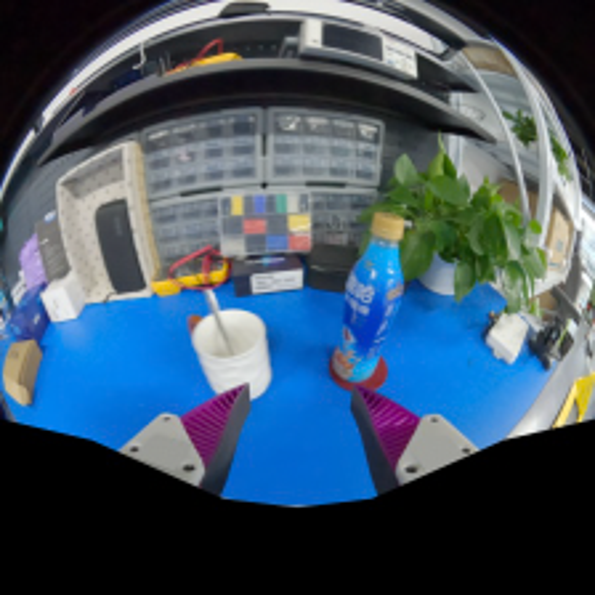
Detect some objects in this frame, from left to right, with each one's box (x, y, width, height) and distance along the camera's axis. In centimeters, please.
1. white mug: [189, 308, 82, 90], 23.4 cm
2. black small box: [231, 255, 72, 43], 44.2 cm
3. black small box: [305, 244, 54, 48], 44.3 cm
4. red coaster: [329, 356, 59, 34], 30.9 cm
5. blue bottle: [332, 212, 72, 170], 20.0 cm

